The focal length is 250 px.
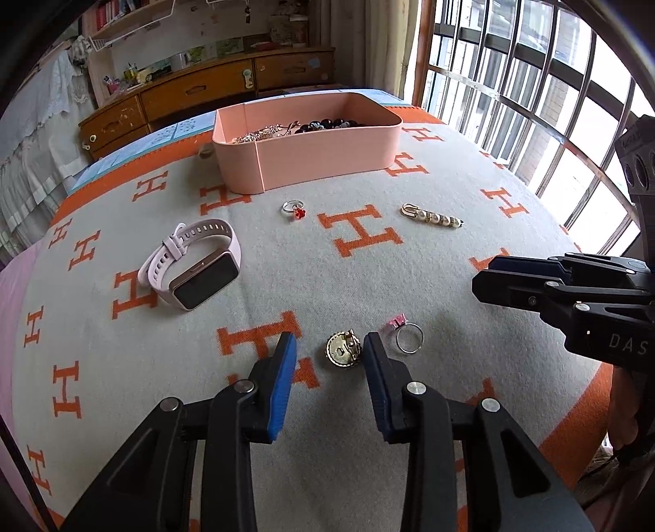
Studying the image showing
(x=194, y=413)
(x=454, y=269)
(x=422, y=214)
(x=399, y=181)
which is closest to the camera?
(x=194, y=413)

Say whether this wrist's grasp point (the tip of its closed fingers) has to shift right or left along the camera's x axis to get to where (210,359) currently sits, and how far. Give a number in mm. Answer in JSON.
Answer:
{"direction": "left", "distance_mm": 63}

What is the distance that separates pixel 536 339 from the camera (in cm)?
12.5

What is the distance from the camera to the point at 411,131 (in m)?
0.286

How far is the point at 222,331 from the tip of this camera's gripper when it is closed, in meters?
0.059

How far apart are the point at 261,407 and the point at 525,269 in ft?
0.531

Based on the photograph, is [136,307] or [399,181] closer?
[136,307]

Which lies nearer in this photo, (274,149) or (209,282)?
(209,282)

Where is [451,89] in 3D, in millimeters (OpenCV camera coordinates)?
(432, -646, 604)

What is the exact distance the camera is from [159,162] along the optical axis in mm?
254

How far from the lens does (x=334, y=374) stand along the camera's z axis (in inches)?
4.73

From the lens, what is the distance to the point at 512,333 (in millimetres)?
129

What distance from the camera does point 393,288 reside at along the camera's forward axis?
0.148 meters

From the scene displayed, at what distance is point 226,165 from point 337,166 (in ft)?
0.313

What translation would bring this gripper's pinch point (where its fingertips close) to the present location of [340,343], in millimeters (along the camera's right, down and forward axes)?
(8, 0, -3)

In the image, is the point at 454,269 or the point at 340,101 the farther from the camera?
the point at 340,101

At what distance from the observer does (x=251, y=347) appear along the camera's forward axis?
0.127m

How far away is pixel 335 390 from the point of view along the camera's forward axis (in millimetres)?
115

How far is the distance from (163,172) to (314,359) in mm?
275

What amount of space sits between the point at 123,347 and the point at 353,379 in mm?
147

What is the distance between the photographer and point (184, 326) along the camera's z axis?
5.22 inches

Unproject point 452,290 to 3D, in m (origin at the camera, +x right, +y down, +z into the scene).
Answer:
(0.081, 0.009, 0.148)

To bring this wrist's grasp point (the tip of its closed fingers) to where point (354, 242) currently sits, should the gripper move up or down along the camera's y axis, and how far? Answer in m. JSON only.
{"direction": "up", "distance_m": 0.058}

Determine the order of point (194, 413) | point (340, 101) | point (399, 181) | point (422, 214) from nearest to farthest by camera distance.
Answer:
point (194, 413) → point (422, 214) → point (399, 181) → point (340, 101)

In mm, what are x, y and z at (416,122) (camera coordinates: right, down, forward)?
(136, -233, 310)

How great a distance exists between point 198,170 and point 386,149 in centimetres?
19.5

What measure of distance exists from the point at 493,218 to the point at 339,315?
173 mm
